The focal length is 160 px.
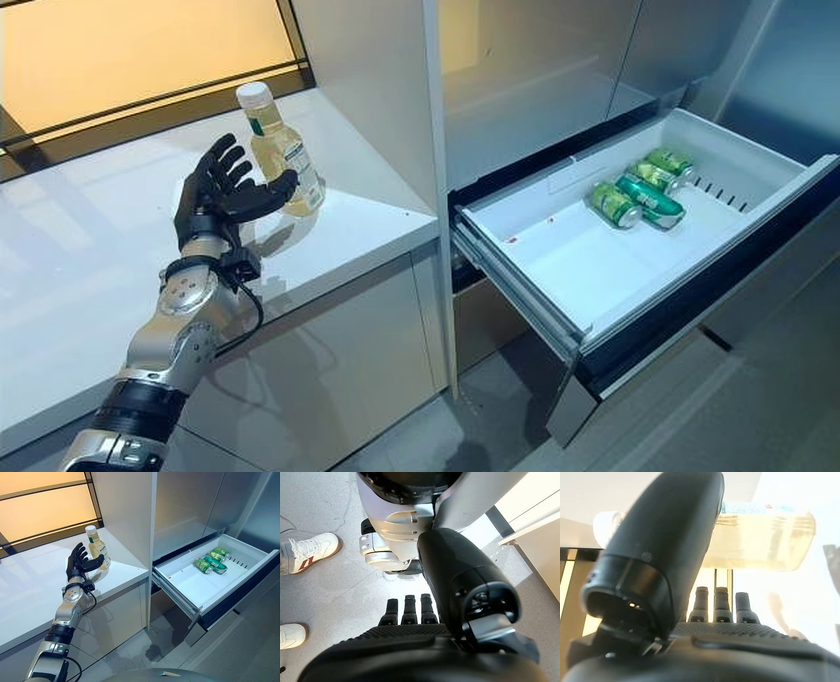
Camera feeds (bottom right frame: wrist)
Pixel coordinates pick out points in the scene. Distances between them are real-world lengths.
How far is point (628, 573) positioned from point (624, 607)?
0.013m

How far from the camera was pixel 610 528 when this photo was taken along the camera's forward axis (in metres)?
0.168

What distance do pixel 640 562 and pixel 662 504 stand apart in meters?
0.026

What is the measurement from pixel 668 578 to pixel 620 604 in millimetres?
19

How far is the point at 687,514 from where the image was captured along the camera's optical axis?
66 mm

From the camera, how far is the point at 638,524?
0.200ft

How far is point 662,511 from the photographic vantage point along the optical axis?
6.4 centimetres

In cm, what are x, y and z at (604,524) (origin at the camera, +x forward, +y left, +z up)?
(17.0, 9.9, 5.5)

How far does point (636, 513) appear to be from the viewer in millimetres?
64

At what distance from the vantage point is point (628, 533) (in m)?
0.059

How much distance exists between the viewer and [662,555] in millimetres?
58

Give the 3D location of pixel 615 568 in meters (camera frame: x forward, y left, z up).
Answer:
(0.054, 0.028, 0.003)

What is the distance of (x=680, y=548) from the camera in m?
0.062

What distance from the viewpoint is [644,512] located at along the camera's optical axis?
0.063 m

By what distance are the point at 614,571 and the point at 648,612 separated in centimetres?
1.8

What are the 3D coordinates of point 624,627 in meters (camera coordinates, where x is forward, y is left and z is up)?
(0.060, 0.028, -0.019)
